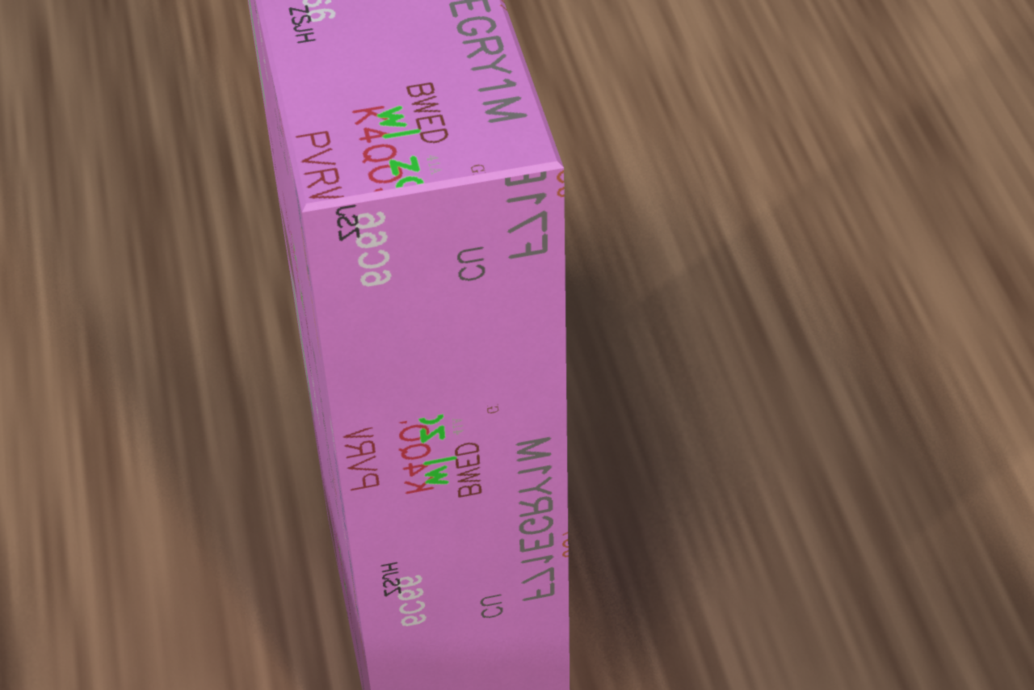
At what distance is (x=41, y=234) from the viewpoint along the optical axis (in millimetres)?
540

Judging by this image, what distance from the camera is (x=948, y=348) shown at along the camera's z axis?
50.2 cm

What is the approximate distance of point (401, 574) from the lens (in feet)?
1.140

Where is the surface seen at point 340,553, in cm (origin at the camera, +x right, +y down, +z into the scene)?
(-3.7, 4.3, 41.1)

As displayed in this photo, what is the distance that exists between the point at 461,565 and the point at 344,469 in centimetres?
3.7

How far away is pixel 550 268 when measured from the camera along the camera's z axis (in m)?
0.301

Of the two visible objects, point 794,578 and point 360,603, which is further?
point 794,578

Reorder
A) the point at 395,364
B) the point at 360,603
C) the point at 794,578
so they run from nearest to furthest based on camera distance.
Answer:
1. the point at 395,364
2. the point at 360,603
3. the point at 794,578

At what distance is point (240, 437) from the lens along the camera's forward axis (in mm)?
488

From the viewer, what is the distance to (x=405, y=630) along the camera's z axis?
36.0cm

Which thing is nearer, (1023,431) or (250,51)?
(1023,431)

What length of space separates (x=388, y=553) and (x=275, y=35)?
3.63 inches

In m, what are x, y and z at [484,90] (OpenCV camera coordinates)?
(-0.005, -0.038, 0.298)

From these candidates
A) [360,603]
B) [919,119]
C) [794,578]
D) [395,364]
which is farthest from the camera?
[919,119]

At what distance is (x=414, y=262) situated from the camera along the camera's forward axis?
11.56 inches

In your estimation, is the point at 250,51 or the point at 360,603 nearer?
the point at 360,603

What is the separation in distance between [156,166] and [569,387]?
0.472 feet

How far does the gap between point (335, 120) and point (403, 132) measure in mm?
11

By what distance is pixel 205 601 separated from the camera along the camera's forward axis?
45.4 centimetres

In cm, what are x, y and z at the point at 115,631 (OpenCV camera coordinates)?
(-9.1, 6.5, 44.9)

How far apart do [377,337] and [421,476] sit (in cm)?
3.5

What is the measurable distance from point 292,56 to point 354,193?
0.033m

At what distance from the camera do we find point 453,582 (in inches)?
13.88
